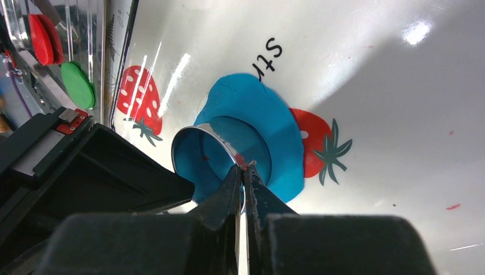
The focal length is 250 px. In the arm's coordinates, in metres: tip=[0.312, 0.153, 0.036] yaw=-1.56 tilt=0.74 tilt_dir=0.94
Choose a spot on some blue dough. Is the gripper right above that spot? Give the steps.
Blue dough: pixel (241, 99)
Spot straight below the gripper: (261, 156)
Offset right in the image ≈ -0.021 m
Offset up in the image ≈ 0.034 m
Image right, in the arm's axes = (cos(yaw), sin(yaw)) = (cos(-1.56), sin(-1.56)) = (0.011, -1.000)
Image up, in the arm's axes = (-sin(yaw), cos(yaw)) = (1.000, 0.011)
Move = offset right * image right + offset up * image up = -0.021 * (0.011, -1.000) + 0.034 * (1.000, 0.011) = (0.034, 0.021) m
Target = tip + move = (0.312, 0.153) + (0.034, 0.021) = (0.346, 0.174) m
Length of the move = sqrt(0.034^2 + 0.021^2) = 0.040 m
Lined up (within 0.02 m)? 0.040 >= 0.02, so no
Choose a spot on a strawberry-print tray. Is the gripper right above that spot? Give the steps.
Strawberry-print tray: pixel (371, 66)
Spot straight below the gripper: (261, 156)
Offset right in the image ≈ 0.053 m
Offset up in the image ≈ 0.062 m
Image right, in the arm's axes = (cos(yaw), sin(yaw)) = (cos(-1.56), sin(-1.56)) = (0.011, -1.000)
Image up, in the arm's axes = (-sin(yaw), cos(yaw)) = (1.000, 0.011)
Move = offset right * image right + offset up * image up = 0.053 * (0.011, -1.000) + 0.062 * (1.000, 0.011) = (0.063, -0.052) m
Target = tip + move = (0.312, 0.153) + (0.063, -0.052) = (0.375, 0.101) m
Length of the move = sqrt(0.063^2 + (-0.052)^2) = 0.082 m
Lined up (within 0.02 m)? 0.082 >= 0.02, so no
